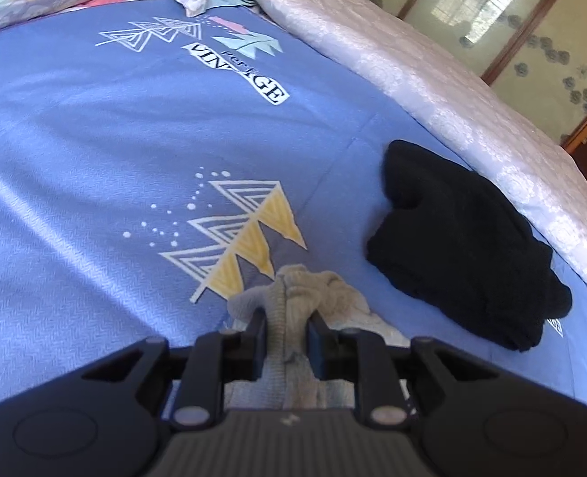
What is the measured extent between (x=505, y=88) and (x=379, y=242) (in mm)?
1973

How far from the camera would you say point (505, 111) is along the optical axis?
94.8cm

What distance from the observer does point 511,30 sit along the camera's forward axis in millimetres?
1342

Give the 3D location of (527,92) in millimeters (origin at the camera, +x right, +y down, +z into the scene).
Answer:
(1399, -877, 1505)

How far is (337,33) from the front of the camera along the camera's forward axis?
59.7 centimetres

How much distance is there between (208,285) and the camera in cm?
20.2

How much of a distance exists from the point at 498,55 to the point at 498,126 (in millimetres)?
1257

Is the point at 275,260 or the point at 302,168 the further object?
the point at 302,168

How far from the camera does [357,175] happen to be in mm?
363

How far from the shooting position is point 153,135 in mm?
256

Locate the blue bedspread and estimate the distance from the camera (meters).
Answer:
[58, 182], 0.188 meters

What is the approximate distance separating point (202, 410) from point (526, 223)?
1.402 feet

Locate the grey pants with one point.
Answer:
[304, 294]

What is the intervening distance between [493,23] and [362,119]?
1.731 m

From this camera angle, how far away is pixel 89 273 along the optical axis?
0.168 metres

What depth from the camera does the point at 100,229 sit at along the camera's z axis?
0.187 m

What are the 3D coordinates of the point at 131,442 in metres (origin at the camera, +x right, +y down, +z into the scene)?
(-0.029, 0.037, 0.048)

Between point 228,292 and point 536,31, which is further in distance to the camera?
point 536,31

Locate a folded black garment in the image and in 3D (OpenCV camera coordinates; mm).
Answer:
[461, 253], at (158, 14, 290)

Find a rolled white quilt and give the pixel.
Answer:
[439, 83]

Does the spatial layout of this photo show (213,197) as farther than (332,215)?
No
